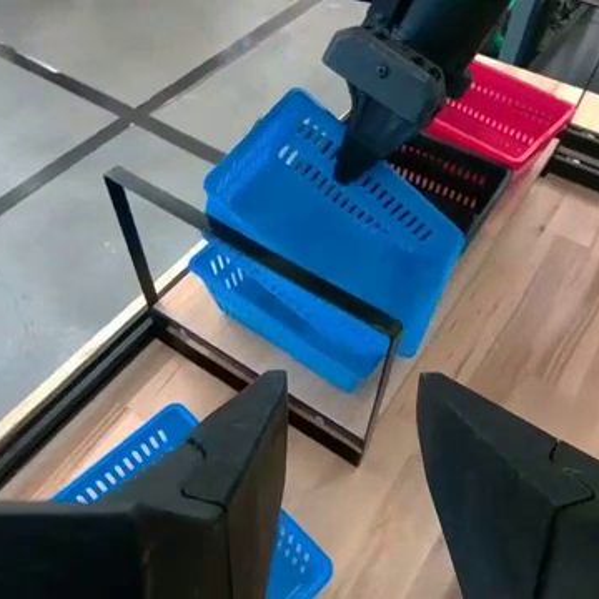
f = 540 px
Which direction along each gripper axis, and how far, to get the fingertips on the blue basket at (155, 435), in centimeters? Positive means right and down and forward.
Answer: [-12.0, 15.7, 22.2]
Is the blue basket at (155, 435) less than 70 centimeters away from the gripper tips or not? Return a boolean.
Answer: true
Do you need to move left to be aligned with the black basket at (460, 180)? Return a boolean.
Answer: false
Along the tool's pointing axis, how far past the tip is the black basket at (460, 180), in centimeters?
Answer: 39.3
